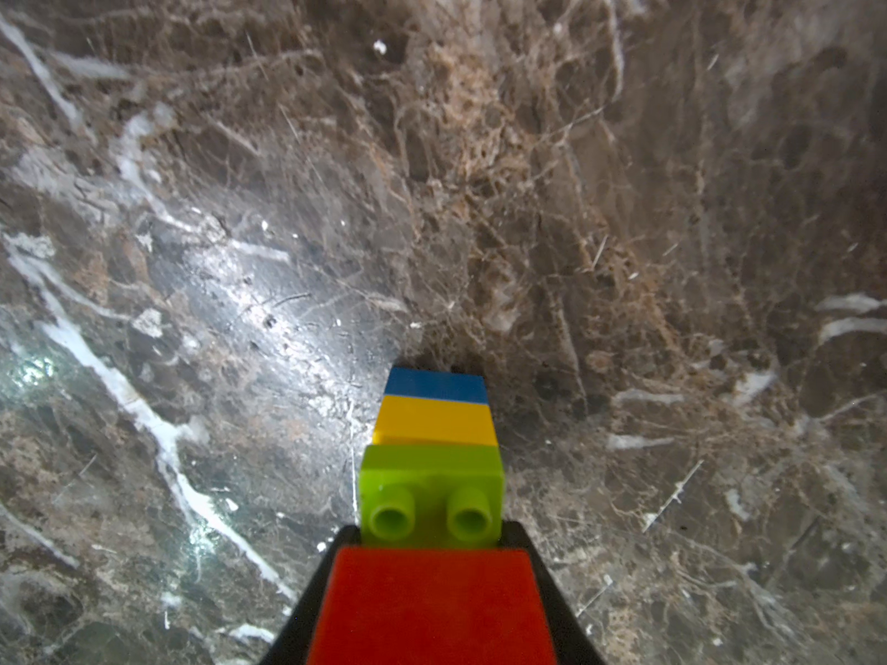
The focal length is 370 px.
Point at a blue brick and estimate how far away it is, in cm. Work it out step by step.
Location: (436, 384)
Endpoints: (388, 380), (486, 391)
Apparent span = √((486 − 388)² + (391 − 380)²) = 99 px
Real span ≈ 3.1 cm
Distance from the camera = focal length × real span ÷ apparent span = 370 × 3.1 ÷ 99 = 11.6 cm
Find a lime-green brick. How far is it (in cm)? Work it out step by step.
Location: (430, 471)
Endpoints: (359, 495), (502, 497)
Apparent span = √((502 − 359)² + (497 − 495)²) = 143 px
Real span ≈ 3.2 cm
Distance from the camera = focal length × real span ÷ apparent span = 370 × 3.2 ÷ 143 = 8.3 cm
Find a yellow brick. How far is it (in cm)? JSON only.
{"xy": [434, 420], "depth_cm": 10.0}
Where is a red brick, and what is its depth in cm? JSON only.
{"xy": [430, 604], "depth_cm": 6.0}
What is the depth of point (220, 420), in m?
0.137
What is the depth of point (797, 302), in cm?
11.9
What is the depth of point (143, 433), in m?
0.140
